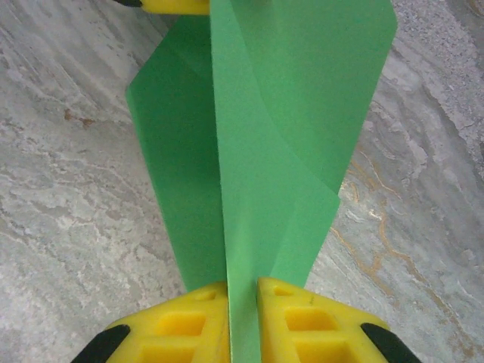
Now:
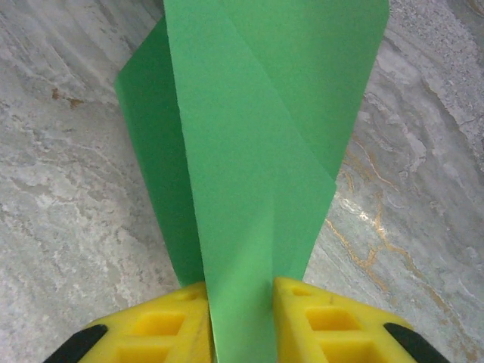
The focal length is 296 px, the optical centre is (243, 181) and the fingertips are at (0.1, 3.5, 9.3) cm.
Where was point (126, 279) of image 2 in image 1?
[147, 295]
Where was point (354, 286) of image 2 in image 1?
[360, 291]
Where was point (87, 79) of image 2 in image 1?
[97, 98]
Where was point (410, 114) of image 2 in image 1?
[411, 121]
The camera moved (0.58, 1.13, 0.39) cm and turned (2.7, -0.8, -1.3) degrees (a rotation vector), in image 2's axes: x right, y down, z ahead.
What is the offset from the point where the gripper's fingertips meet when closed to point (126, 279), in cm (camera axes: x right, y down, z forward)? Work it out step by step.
Match in image 1: (147, 295)
Lens distortion: small
Corrected for the turn = (147, 295) rotated by (-2.7, 0.8, 1.3) degrees = (147, 309)
Disparity in y = 309 - 279 = 30 px
Pixels from centre = 309 - 181 = 128 px
Depth = (focal length * move down - pixels from centre * move ahead) / disparity = (296 * 1.13 - 128 * 0.39) / 30 = (334.48 - 49.92) / 30 = 284.56 / 30 = 9.5 cm
Right of the camera = (x - centre x) * depth / focal length = (126 - 243) * 9.5 / 296 = -3.8 cm
Down from the camera = (y - centre y) * depth / focal length = (279 - 181) * 9.5 / 296 = 3.1 cm
Offset = (right, down, depth) - fingertips = (-3.8, 3.1, 9.5) - (0.1, 3.5, 9.3) = (-3.9, -0.4, 0.2) cm
Is that point where the fingertips would close? maybe
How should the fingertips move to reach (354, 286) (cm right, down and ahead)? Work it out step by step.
Match in image 1: (360, 291)
Lens distortion: small
Corrected for the turn = (360, 291) rotated by (-2.7, 0.8, 1.3) degrees = (364, 311)
Disparity in y = 311 - 286 = 25 px
Pixels from centre = 311 - 181 = 130 px
Depth = (focal length * move down - pixels from centre * move ahead) / disparity = (296 * 1.13 - 130 * 0.39) / 25 = (334.48 - 50.7) / 25 = 283.78 / 25 = 11.4 cm
Right of the camera = (x - centre x) * depth / focal length = (354 - 243) * 11.4 / 296 = 4.3 cm
Down from the camera = (y - centre y) * depth / focal length = (286 - 181) * 11.4 / 296 = 4.0 cm
Offset = (right, down, depth) - fingertips = (4.3, 4.0, 11.4) - (0.1, 3.5, 9.3) = (4.2, 0.5, 2.1) cm
Is that point where the fingertips would close? no
